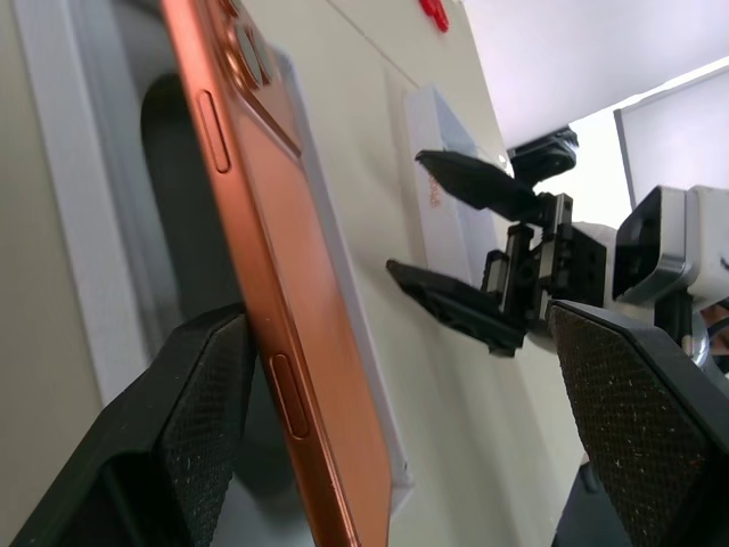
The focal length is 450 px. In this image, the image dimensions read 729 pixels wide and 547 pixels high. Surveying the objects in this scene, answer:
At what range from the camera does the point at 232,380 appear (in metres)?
0.081

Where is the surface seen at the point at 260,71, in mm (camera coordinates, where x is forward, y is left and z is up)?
(124, 29, 57)

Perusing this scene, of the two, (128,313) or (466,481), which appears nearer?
(128,313)

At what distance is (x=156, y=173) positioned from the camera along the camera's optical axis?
127 mm

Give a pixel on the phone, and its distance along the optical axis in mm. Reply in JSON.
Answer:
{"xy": [285, 285], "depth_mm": 90}

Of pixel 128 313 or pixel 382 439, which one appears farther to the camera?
pixel 382 439

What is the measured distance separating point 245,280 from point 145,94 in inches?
3.25

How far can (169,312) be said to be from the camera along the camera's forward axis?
0.382 ft

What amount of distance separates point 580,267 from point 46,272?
0.681 ft

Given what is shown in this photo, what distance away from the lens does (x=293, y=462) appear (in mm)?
86

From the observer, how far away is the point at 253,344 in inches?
3.65

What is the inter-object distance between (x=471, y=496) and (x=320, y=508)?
0.196 metres

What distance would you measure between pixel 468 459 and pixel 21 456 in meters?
0.229

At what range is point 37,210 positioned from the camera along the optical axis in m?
0.100

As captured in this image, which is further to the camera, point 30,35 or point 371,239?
point 371,239

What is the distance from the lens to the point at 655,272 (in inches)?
6.77

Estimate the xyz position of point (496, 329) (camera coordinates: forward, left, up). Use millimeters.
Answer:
(209, -61, -25)

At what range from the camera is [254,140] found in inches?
4.03
